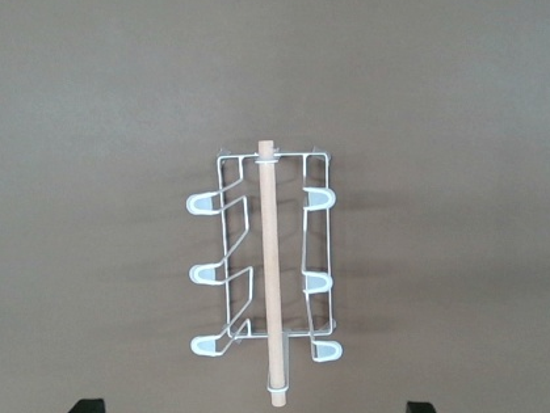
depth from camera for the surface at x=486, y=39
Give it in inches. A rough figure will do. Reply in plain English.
In camera coordinates, the surface at x=486, y=39 has a depth of 23 inches.

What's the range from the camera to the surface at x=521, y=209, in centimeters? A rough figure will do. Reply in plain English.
From where the picture was taken, the surface at x=521, y=209 is about 61 centimeters away.

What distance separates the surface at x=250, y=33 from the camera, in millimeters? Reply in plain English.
The surface at x=250, y=33 appears at a camera distance of 604 millimeters.

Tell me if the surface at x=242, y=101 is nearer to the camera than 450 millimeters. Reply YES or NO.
NO

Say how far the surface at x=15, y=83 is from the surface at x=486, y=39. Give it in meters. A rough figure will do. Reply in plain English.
The 3D distance between the surface at x=15, y=83 and the surface at x=486, y=39 comes to 0.56 meters.

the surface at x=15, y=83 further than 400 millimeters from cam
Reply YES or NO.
YES

